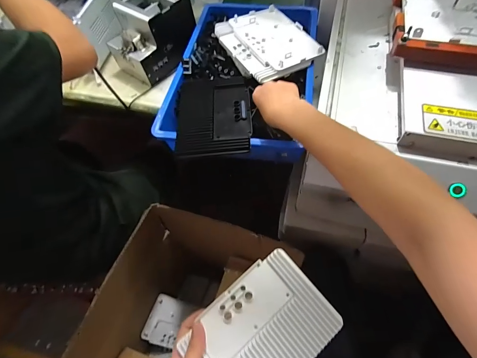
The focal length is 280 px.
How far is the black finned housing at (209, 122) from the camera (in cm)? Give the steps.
Opposite edges: (213, 79), (213, 156)
Actual size ≈ 14.6 cm
Apparent size = 156 − 79 = 77 px
Depth = focal length × actual size / apparent size = 280 × 14.6 / 77 = 53.1 cm
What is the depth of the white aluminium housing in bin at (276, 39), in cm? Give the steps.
Opposite edges: (239, 71), (316, 41)
Actual size ≈ 17.4 cm
Apparent size = √((316 − 239)² + (71 − 41)²) = 83 px
Depth = focal length × actual size / apparent size = 280 × 17.4 / 83 = 58.7 cm
